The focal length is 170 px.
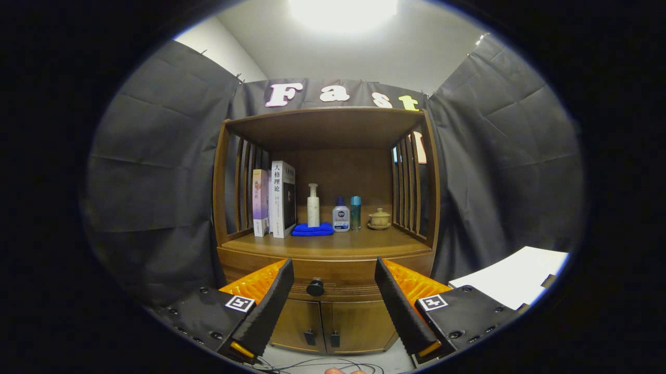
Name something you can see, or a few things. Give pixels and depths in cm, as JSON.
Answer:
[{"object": "wooden cabinet", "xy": [327, 244], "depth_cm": 44.1}, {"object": "white pump bottle", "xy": [312, 205], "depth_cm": 59.7}, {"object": "countertop", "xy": [359, 242], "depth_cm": 45.2}, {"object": "lidded ceramic cup", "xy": [380, 218], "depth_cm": 59.2}, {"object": "top shelf", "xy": [325, 119], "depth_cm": 42.8}, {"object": "folded blue cloth", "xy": [312, 230], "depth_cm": 53.3}]

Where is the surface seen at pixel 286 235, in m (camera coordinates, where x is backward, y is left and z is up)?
(-0.520, 0.162, -0.152)

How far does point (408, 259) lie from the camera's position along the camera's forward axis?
1.090ft

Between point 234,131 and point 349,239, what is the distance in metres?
0.524

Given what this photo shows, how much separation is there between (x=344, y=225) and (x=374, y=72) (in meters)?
1.992

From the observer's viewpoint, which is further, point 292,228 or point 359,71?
point 359,71

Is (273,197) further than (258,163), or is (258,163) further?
(258,163)

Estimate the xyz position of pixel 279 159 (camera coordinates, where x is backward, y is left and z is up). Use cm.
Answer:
(-70.7, 25.6, 17.6)

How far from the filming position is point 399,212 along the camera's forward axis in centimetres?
62.5

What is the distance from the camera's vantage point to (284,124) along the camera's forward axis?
438 mm

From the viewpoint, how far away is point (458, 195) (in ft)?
2.947

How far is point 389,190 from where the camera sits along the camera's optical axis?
0.696 meters

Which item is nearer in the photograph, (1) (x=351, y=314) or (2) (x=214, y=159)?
(1) (x=351, y=314)

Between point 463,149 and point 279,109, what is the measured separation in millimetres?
1411

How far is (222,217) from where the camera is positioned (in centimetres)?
38.1

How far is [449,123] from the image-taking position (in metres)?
1.113

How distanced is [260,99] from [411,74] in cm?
176.4

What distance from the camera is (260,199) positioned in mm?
491
